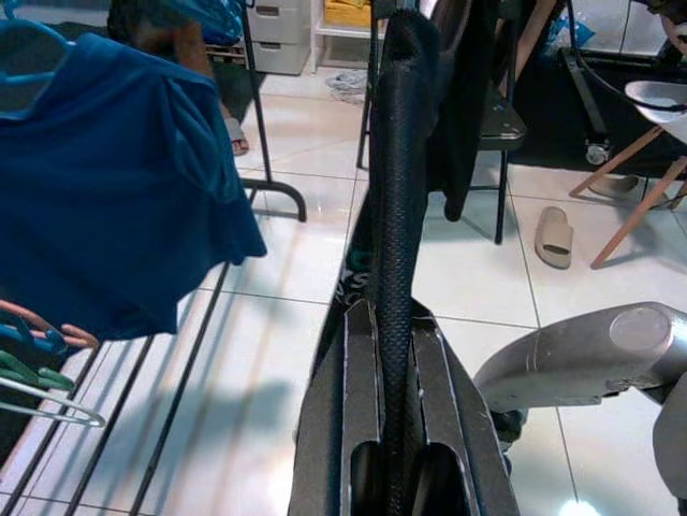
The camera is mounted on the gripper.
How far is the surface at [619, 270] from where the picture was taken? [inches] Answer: It's roughly 48.0 in from the lens.
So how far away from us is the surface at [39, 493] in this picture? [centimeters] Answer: Close to 81.7 cm.
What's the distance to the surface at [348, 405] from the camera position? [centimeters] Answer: Roughly 7.0 cm.
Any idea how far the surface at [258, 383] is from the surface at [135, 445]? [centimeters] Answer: It's about 27.5 cm.
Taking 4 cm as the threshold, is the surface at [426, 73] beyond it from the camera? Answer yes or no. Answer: yes
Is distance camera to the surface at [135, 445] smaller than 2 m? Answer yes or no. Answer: yes
